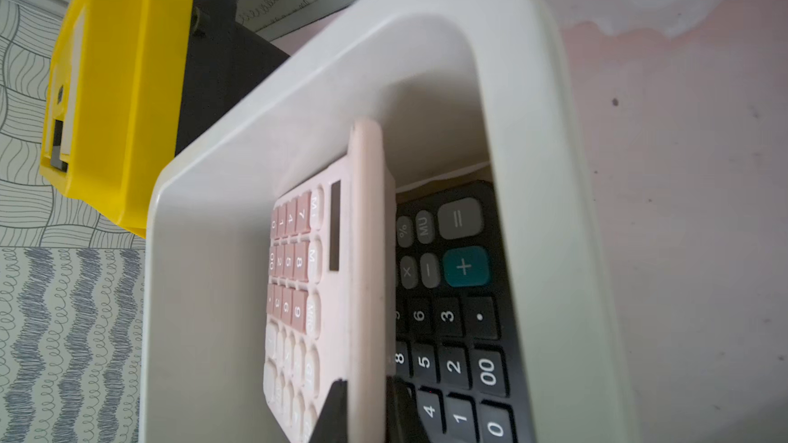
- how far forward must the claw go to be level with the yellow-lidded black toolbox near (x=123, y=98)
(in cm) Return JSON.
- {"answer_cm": 14}
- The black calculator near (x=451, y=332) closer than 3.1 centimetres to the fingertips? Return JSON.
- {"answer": false}
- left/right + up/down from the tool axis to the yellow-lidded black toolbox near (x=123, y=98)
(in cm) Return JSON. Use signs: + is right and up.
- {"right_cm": -15, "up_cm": 7}
